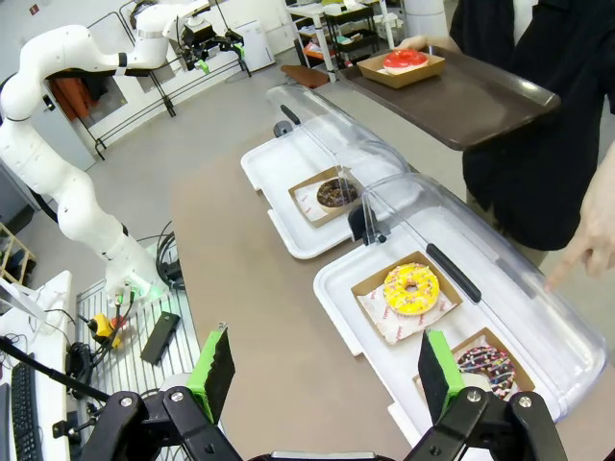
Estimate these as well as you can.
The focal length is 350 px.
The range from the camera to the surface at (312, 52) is 122.1 in.
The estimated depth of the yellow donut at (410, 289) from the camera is 22.6 in.
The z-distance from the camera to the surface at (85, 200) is 28.2 in.
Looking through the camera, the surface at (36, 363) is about 19.3 in away.
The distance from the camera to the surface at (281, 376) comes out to 22.0 in.
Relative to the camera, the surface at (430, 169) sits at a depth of 79.1 in.
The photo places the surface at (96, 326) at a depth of 32.9 in.
